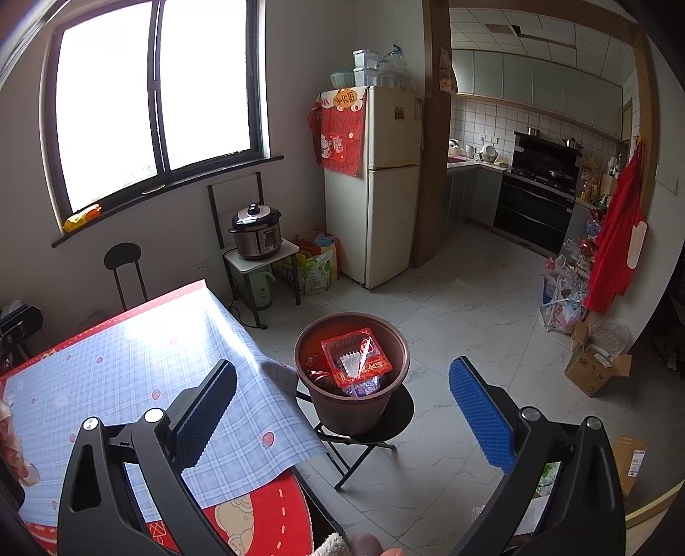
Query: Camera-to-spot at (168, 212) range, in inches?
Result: 49.8 inches
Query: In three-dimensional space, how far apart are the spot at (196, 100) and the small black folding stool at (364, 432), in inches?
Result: 75.3 inches
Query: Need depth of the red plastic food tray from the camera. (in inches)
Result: 23.7 inches
